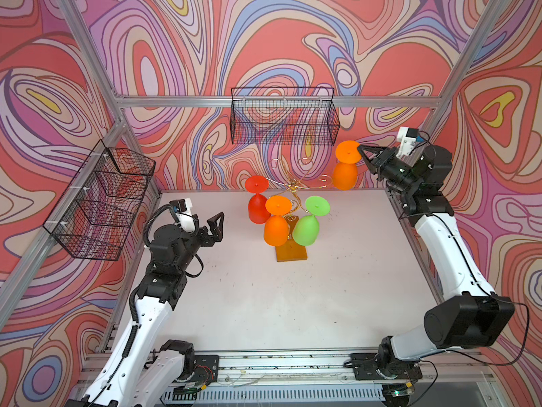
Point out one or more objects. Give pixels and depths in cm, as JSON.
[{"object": "red wine glass", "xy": [258, 184], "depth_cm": 78.6}]
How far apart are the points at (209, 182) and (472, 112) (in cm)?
106.4
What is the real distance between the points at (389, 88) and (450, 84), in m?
0.199
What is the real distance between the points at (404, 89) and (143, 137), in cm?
105.0
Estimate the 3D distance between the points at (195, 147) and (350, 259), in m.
0.816
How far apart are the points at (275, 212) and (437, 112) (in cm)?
78.5
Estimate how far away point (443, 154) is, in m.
0.543
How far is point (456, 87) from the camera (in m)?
0.885
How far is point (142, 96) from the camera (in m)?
0.923
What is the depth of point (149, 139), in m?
1.051
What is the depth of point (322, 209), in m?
0.728
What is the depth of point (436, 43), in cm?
81.8
